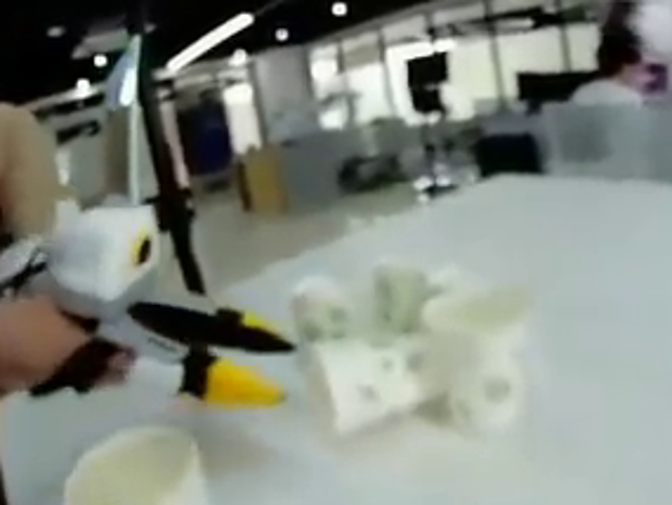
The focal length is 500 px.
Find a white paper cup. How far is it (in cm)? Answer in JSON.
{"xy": [321, 305], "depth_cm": 41.0}
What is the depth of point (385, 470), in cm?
31.9
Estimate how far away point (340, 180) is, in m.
5.326
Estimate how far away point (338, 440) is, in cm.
35.9
